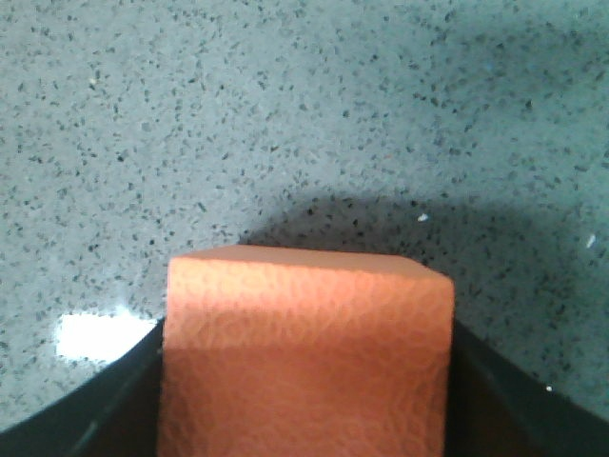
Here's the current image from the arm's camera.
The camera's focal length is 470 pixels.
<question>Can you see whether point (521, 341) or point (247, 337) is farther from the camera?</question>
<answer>point (521, 341)</answer>
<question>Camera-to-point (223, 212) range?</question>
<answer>6 inches</answer>
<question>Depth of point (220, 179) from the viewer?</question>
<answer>6 inches</answer>
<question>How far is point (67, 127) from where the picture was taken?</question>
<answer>7 inches</answer>
